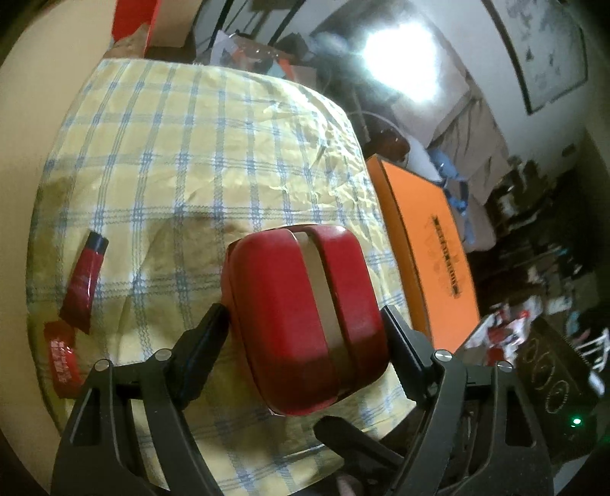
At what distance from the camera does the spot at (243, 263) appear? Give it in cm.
8.7
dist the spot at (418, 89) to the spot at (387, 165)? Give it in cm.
71.5
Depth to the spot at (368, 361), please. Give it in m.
0.087
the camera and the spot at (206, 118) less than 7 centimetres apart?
No.
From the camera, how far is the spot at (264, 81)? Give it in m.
0.236
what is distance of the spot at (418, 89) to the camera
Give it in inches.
26.9
